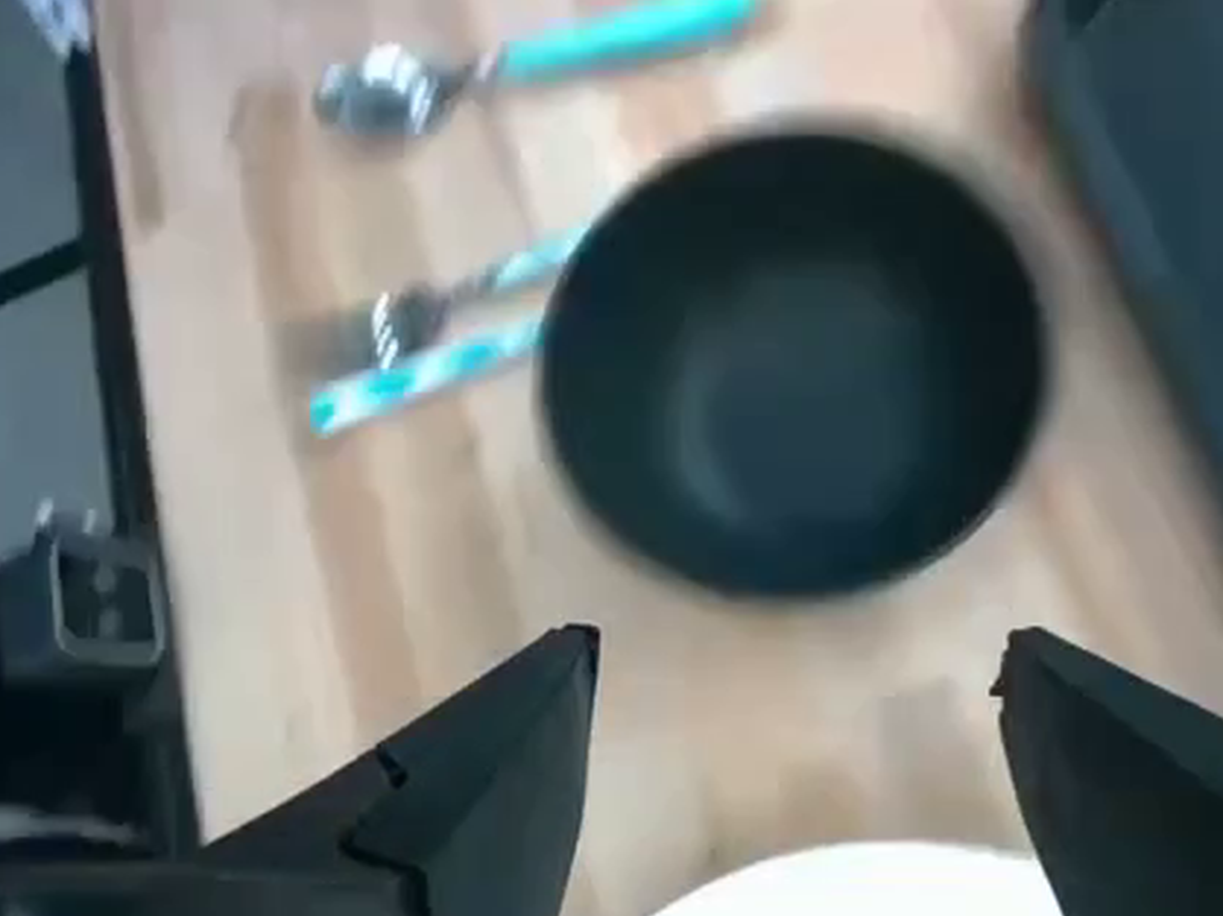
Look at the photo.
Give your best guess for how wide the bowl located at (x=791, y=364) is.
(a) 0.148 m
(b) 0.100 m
(a) 0.148 m
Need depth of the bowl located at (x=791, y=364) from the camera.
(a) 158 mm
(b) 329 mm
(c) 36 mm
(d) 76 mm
(b) 329 mm
